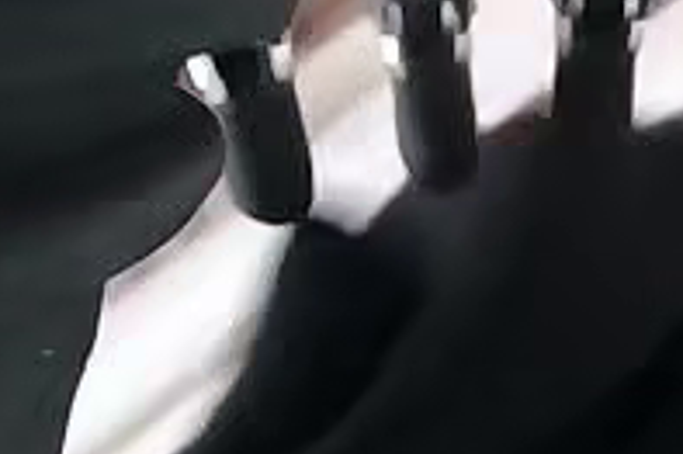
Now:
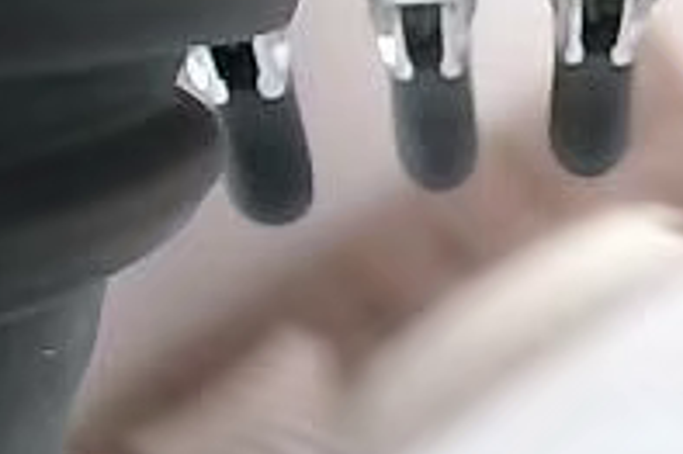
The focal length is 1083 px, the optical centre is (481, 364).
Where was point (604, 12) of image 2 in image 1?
on the gripper
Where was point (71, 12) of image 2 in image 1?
on the gripper
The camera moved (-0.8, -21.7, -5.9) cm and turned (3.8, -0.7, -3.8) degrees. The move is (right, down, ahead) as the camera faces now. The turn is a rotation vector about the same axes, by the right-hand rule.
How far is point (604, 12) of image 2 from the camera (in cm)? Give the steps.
Match in image 1: it moves with the camera, so can't triangulate
Estimated depth ≈ 16.0 cm
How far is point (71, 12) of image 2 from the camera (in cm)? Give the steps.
Match in image 1: it moves with the camera, so can't triangulate
Estimated depth ≈ 5.7 cm
